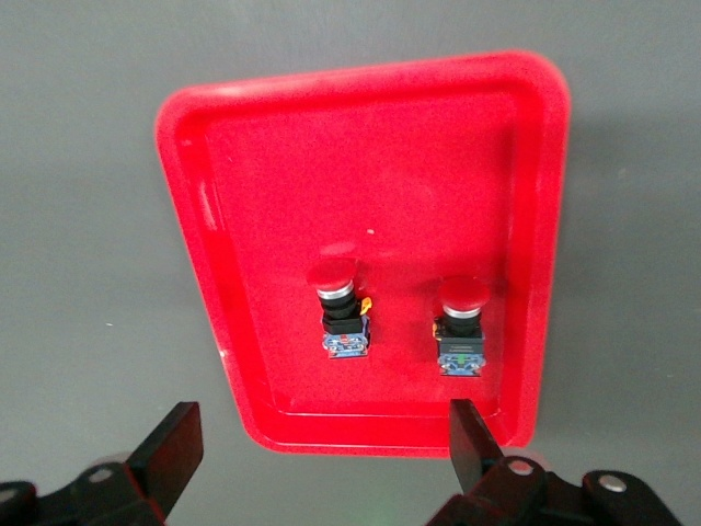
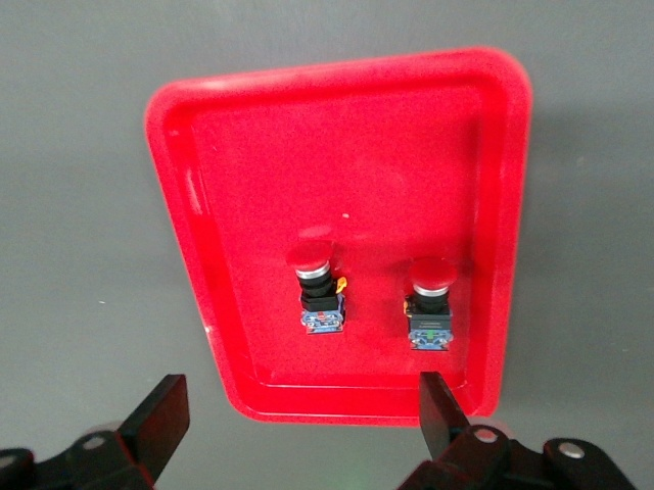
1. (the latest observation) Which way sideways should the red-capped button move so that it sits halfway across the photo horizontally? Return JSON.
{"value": "left"}
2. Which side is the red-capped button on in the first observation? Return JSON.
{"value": "right"}
